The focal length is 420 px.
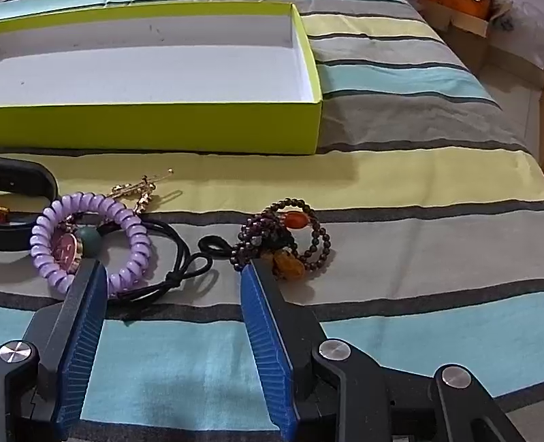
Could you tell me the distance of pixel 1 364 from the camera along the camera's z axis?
0.217 feet

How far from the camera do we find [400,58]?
31.9 centimetres

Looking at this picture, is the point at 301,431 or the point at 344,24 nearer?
the point at 301,431

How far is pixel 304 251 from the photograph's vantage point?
0.186 metres

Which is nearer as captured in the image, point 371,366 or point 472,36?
point 371,366

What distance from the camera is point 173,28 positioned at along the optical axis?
12.32 inches

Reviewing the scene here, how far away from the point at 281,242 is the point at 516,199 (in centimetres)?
14.9

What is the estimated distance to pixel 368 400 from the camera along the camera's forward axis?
73mm

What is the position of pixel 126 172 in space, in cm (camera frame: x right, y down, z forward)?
(-7.7, -2.6, 21.3)

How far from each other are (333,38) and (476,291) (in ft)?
0.815

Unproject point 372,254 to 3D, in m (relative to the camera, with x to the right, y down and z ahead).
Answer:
(0.046, 0.016, 0.188)

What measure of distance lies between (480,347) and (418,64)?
0.779ft

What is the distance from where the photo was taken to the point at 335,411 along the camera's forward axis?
0.074m

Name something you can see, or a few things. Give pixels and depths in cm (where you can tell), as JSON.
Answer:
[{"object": "dark bead bracelet", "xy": [286, 234]}, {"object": "purple coil bracelet", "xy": [89, 245]}, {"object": "empty lime-green tray", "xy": [106, 127], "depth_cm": 21.0}]

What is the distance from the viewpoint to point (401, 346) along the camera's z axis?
0.158 m

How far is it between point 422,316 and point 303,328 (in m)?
0.095

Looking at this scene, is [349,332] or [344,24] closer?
[349,332]

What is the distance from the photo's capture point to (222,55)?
0.991 ft
